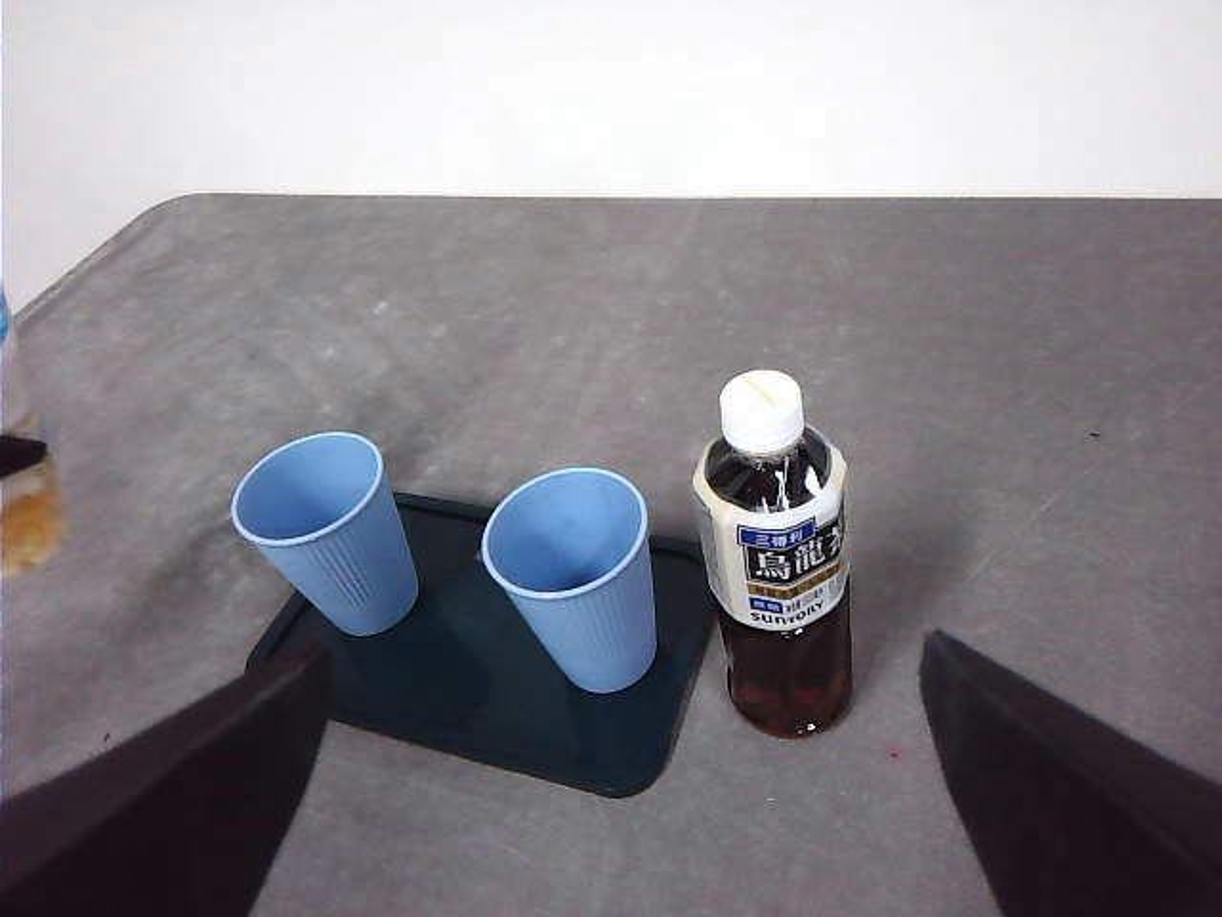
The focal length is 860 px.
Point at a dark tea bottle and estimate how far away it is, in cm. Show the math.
Position in the image: (770, 478)
Edge pixels: (706, 556), (847, 551)
Apparent size = √((847 - 706)² + (556 - 551)²) = 141 px
Real size ≈ 5.8 cm
Depth = focal length · real size / apparent size = 860 · 5.8 / 141 = 35.4 cm
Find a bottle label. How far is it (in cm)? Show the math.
Position in the image: (778, 564)
Edge pixels: (704, 543), (845, 537)
Apparent size = √((845 - 704)² + (543 - 537)²) = 141 px
Real size ≈ 5.7 cm
Depth = focal length · real size / apparent size = 860 · 5.7 / 141 = 34.8 cm
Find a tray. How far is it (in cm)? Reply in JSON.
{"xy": [461, 679], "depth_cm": 49.5}
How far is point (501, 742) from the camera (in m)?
0.464
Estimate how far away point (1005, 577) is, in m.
0.484
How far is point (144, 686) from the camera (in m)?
0.534
